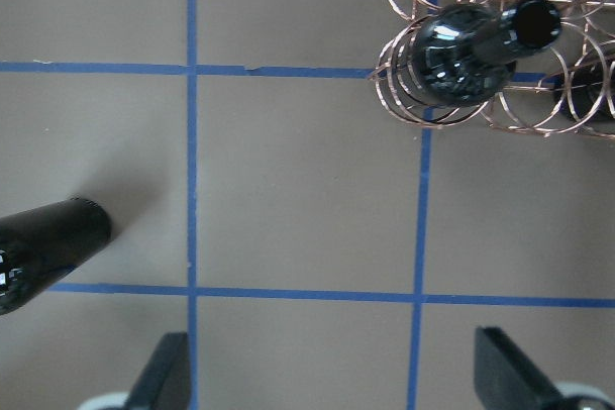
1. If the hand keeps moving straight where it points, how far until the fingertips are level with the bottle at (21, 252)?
roughly 18.8 centimetres
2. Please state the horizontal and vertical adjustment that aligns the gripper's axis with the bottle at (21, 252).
21.6 centimetres to the left, 2.3 centimetres down
